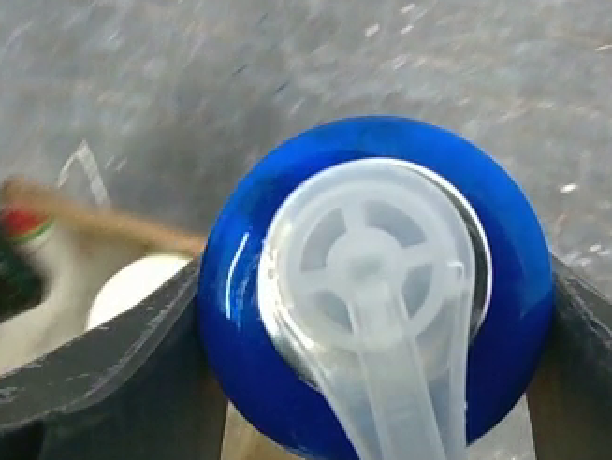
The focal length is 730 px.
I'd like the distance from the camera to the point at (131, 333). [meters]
0.103 m
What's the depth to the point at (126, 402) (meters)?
0.078 m
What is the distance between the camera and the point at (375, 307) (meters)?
0.105 m
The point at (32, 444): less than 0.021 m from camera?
no
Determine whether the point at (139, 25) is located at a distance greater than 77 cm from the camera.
no
